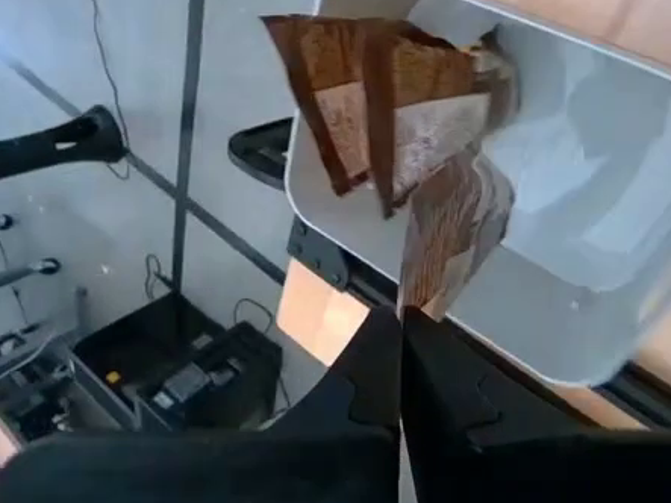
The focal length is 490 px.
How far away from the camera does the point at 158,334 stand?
214.2 cm

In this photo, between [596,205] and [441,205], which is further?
[596,205]

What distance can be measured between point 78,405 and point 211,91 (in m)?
3.08

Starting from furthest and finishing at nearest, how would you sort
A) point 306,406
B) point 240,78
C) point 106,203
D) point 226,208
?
1. point 106,203
2. point 226,208
3. point 240,78
4. point 306,406

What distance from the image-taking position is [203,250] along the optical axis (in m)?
2.07

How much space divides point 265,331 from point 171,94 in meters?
0.97

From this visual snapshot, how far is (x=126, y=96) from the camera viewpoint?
1.99 meters

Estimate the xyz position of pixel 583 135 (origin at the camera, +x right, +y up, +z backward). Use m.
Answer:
(0.131, 0.061, -0.254)

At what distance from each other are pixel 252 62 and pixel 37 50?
4.595 feet

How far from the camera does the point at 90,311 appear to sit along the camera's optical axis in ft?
10.31

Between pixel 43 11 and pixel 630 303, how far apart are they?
2.57 meters

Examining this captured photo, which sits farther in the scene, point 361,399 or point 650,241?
point 650,241

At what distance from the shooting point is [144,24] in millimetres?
1741

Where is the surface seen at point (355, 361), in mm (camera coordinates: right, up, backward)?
(3, -17, -77)

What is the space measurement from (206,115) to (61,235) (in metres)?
1.74

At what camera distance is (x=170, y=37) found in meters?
1.69

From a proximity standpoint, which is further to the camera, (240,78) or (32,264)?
(32,264)

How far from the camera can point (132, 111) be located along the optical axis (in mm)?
2001

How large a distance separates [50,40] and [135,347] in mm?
1397

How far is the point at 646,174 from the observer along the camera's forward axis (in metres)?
0.24

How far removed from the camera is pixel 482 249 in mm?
163

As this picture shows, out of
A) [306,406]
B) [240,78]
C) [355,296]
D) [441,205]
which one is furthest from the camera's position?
[240,78]

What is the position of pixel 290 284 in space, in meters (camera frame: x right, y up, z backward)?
(-0.041, -0.030, -0.453)
